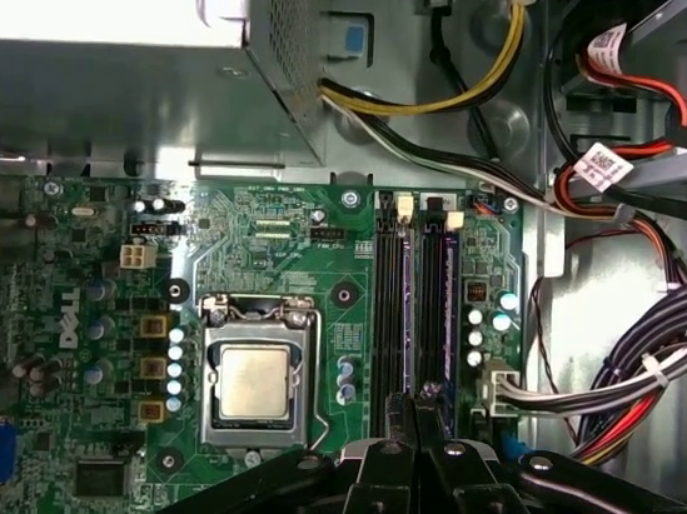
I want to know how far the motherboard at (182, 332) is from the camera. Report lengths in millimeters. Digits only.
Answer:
213
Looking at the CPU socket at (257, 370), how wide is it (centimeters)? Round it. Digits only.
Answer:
5
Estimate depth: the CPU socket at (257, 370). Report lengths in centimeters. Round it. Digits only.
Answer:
21
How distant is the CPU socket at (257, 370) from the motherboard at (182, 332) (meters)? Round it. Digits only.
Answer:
0.04
